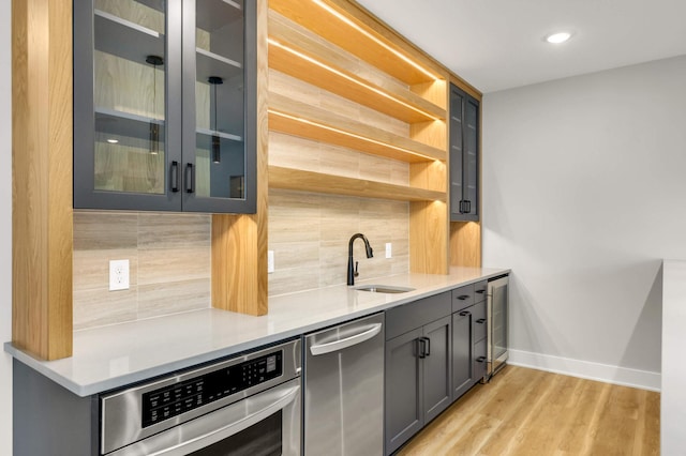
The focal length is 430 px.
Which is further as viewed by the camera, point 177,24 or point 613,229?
point 613,229

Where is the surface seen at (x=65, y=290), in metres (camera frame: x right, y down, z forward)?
(-0.87, 0.20, 1.34)

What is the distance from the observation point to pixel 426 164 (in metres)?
3.60

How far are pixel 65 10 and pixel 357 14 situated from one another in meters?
1.62

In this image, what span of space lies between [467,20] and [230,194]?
1.92 meters

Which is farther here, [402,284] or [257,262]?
[402,284]

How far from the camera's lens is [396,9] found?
255 cm

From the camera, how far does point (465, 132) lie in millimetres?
3900

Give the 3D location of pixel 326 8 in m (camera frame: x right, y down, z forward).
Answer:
(-0.09, -1.21, 2.37)

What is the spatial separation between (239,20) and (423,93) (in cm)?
211

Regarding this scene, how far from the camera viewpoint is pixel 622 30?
2840 mm

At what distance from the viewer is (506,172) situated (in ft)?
13.4

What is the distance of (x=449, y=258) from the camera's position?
3.87m

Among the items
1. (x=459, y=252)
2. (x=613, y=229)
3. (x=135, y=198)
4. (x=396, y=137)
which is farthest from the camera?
(x=459, y=252)

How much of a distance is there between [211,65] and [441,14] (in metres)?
1.56

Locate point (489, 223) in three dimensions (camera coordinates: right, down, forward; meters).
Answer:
(1.42, -0.05, 4.18)

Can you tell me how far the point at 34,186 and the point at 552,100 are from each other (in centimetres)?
388

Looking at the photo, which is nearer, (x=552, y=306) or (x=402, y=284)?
(x=402, y=284)

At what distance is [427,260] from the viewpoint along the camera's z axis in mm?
3617

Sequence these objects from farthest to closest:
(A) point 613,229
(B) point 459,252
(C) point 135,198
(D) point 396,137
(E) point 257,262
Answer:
(B) point 459,252, (A) point 613,229, (D) point 396,137, (E) point 257,262, (C) point 135,198

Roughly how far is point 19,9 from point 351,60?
1.56 metres

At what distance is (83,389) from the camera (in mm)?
1103

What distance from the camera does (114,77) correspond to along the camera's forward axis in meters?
1.44
